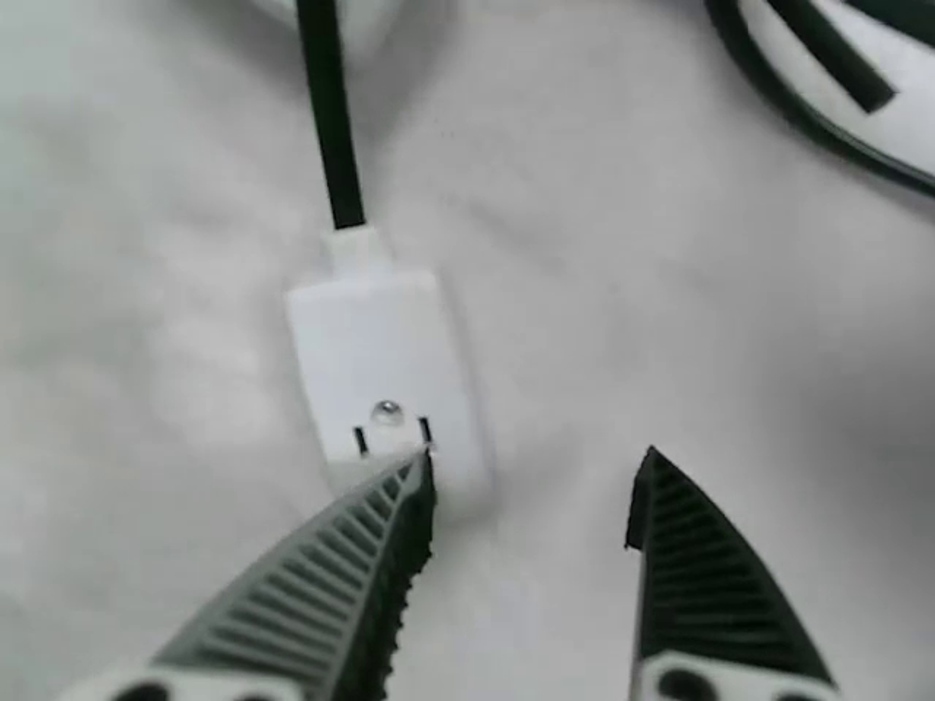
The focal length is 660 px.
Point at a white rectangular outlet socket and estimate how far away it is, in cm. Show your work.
Pixel: (374, 336)
Opposite edges: (313, 420), (468, 378)
Span in pixels = √((468 - 313)² + (420 - 378)²) = 161 px
Actual span ≈ 3.0 cm
Depth = focal length × actual span / span in pixels = 660 × 3.0 / 161 = 12.3 cm
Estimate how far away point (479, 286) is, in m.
0.12
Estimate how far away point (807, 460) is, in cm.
13.5
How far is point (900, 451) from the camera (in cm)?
13.5
